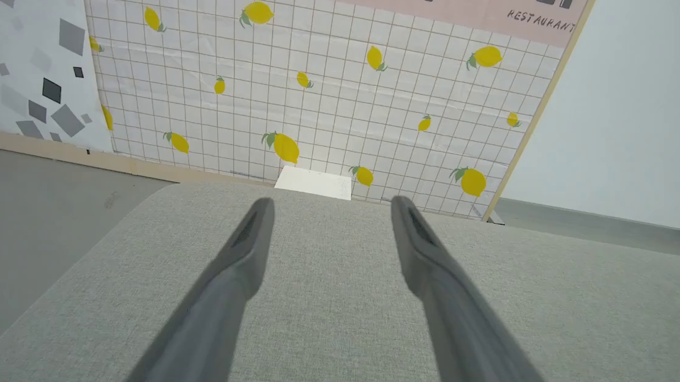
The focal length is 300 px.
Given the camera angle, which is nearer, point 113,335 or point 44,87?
point 113,335

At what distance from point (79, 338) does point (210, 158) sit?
30.47 inches

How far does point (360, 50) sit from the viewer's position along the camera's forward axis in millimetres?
754

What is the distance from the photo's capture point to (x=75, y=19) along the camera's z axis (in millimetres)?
710

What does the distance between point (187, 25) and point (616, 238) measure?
157.9 centimetres

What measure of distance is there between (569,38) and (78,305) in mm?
1029

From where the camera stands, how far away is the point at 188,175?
37.04 inches

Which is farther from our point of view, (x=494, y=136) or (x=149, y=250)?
(x=494, y=136)

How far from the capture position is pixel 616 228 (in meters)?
1.196

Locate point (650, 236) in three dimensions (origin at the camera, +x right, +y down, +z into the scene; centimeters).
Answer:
(122.3, 18.1, 120.3)

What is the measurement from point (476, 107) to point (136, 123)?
0.988 m

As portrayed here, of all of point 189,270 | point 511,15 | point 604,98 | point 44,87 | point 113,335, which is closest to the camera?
point 113,335

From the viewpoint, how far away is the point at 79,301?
0.237 m

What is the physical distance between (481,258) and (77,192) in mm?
1090

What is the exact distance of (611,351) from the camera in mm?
275

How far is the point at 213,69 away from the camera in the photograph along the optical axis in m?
0.783

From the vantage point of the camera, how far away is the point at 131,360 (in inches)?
7.91

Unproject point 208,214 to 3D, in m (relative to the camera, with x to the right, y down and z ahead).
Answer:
(-0.160, 0.029, 0.353)

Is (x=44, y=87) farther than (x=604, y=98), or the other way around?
(x=604, y=98)

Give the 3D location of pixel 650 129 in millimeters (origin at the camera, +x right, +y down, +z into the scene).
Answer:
(1035, -206, 1014)

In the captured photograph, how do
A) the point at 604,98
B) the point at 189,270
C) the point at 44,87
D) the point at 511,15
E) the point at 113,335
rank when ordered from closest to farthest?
the point at 113,335
the point at 189,270
the point at 511,15
the point at 44,87
the point at 604,98

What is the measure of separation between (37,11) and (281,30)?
2.186 feet

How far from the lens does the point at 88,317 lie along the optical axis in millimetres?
224
